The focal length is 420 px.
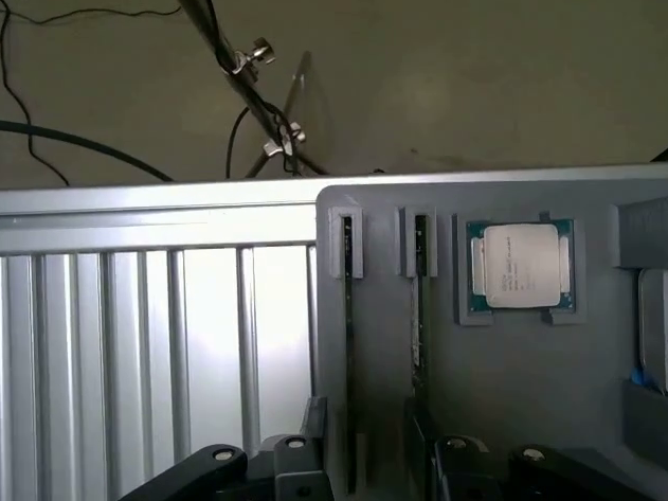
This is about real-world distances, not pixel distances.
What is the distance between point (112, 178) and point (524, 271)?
1.141 metres

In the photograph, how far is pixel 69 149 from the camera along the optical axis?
111.0cm

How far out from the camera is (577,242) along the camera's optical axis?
8.30 inches

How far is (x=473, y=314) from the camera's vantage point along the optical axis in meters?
0.213

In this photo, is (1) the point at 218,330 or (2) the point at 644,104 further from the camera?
(2) the point at 644,104

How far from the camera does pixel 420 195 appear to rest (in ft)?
0.737

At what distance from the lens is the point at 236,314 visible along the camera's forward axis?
0.769ft

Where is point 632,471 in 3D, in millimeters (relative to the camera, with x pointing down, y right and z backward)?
(118, 159, -219)

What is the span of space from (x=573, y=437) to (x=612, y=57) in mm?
1230

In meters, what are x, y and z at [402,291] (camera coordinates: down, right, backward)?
(0.022, 0.037, -0.224)

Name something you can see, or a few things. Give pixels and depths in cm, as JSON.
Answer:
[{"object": "gray holder", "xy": [504, 386], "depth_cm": 22.1}, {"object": "processor", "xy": [519, 266], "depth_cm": 20.9}, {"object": "ribbed metal counter", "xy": [156, 344], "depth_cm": 23.5}, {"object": "ram", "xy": [419, 311], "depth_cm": 20.9}]

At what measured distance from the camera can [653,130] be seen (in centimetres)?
108.3

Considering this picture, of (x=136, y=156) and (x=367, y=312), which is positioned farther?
(x=136, y=156)

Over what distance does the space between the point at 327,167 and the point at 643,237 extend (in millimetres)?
933

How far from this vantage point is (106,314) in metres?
0.236

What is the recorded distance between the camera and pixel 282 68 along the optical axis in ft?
3.634

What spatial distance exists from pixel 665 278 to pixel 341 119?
98.4 centimetres
